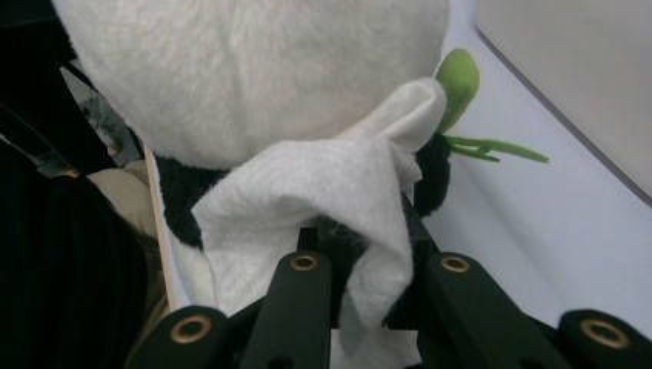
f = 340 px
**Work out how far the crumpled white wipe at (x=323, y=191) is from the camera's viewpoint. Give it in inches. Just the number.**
3

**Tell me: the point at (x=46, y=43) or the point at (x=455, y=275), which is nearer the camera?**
point at (x=455, y=275)

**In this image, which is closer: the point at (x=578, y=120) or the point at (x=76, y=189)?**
point at (x=578, y=120)

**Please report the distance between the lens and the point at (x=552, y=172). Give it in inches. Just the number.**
9

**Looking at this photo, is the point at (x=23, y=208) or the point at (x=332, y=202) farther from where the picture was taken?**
point at (x=23, y=208)

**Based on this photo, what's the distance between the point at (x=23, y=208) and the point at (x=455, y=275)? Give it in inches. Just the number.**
15

